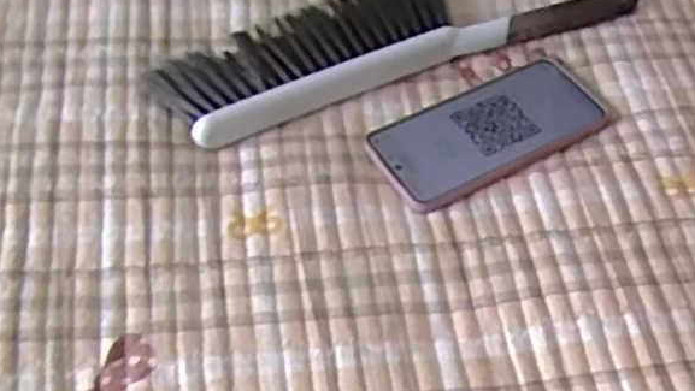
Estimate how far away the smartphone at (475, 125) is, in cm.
56.5
